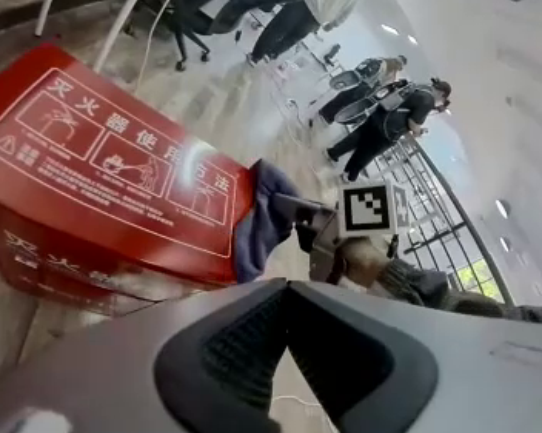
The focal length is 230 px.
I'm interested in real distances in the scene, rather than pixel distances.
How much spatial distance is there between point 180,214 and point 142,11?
1.858 metres

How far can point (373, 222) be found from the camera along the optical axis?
26.2 centimetres

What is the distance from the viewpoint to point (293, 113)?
2468 millimetres

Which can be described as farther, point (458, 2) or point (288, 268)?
point (458, 2)

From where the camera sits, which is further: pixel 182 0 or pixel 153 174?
pixel 182 0

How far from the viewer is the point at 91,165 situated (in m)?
0.197

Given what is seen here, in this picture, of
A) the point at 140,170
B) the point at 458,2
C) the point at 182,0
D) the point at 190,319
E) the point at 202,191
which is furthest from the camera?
the point at 458,2

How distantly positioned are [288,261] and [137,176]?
1.118 m

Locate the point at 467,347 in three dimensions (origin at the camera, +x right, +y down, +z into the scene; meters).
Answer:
(0.055, 0.041, 0.053)

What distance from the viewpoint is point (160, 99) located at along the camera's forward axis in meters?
1.027

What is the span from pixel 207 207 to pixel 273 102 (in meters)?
2.174

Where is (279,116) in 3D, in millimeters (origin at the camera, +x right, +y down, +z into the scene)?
(76, -966, 2102)

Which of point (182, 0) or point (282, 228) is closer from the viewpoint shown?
point (282, 228)

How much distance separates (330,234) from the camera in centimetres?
29.8

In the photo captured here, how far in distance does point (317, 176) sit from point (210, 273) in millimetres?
1977

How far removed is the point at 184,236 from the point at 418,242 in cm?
329.6

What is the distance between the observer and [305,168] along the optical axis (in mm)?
1982

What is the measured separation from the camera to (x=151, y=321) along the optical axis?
0.263 feet

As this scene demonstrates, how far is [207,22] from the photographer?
997 mm

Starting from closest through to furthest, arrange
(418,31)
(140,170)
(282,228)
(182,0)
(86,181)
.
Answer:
(86,181) < (140,170) < (282,228) < (182,0) < (418,31)

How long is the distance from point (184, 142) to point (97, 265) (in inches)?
7.26

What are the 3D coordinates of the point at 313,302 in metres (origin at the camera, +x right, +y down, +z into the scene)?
(0.017, 0.036, 0.096)

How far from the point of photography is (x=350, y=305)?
88 mm
